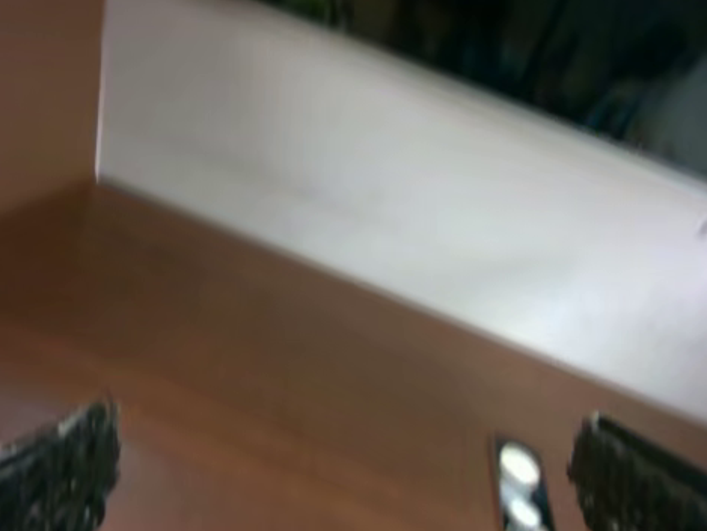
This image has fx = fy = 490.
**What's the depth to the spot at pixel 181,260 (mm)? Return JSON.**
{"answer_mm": 786}

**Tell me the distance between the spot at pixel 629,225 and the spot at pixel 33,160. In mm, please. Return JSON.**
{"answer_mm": 972}

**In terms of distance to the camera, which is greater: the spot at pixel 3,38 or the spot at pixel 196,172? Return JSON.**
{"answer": "spot at pixel 196,172"}

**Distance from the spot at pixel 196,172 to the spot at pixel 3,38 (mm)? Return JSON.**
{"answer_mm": 346}

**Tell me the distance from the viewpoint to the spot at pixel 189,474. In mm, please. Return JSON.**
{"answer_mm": 481}

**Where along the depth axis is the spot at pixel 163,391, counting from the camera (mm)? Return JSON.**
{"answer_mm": 556}

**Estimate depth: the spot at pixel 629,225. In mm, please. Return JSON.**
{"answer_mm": 816}

